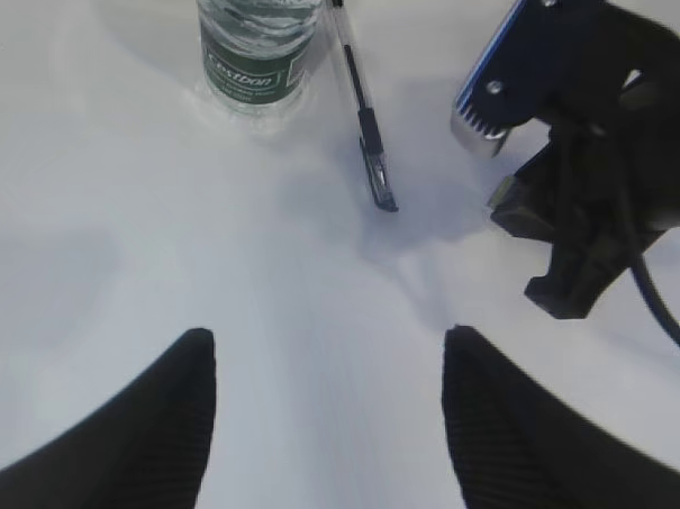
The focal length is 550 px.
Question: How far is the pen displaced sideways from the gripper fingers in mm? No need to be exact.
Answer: right 28

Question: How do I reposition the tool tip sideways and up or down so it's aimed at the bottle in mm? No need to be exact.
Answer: left 30; up 70

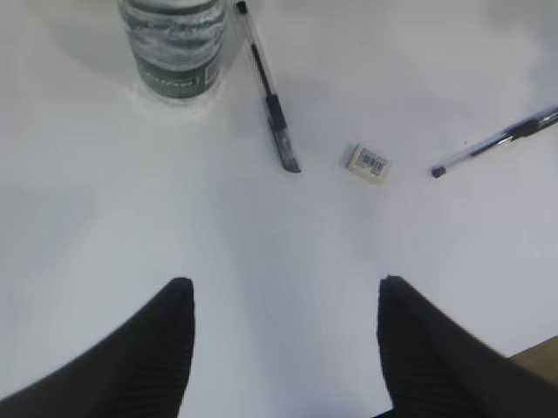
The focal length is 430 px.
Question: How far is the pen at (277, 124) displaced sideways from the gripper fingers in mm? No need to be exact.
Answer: left 5

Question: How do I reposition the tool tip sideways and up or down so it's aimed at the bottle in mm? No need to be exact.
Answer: left 59; up 70

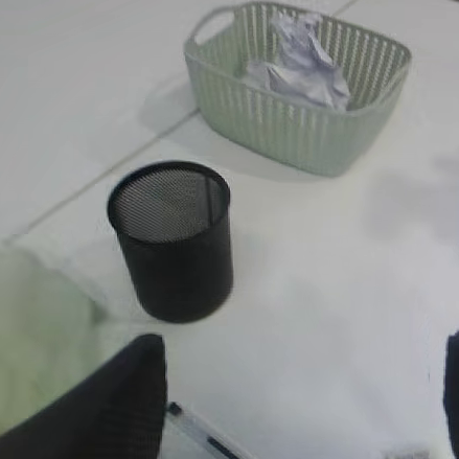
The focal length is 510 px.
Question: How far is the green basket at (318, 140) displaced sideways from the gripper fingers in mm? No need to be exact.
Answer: right 16

